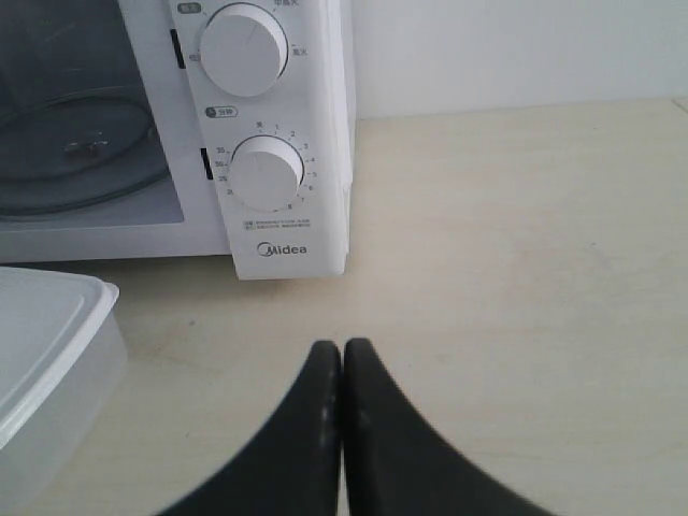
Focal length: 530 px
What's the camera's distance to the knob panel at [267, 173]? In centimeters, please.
The knob panel at [267, 173] sits about 32.0 centimeters away.
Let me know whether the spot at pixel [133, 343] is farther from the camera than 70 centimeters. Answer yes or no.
no
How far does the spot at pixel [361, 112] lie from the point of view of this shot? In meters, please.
About 0.655 meters.
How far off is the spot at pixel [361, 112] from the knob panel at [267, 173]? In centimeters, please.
approx 36.1 centimeters
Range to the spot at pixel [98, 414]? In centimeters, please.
I'd estimate 32.0 centimeters.
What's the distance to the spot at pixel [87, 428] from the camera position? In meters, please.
Roughly 0.312 meters from the viewpoint.
